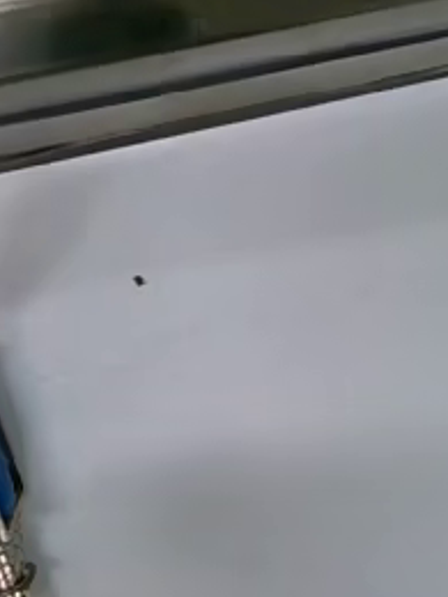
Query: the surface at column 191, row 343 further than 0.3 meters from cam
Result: no
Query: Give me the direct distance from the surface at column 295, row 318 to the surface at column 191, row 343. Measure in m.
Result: ~0.018 meters
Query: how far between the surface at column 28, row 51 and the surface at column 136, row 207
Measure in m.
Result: ~0.041 meters
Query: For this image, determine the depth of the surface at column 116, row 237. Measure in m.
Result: ~0.151 meters
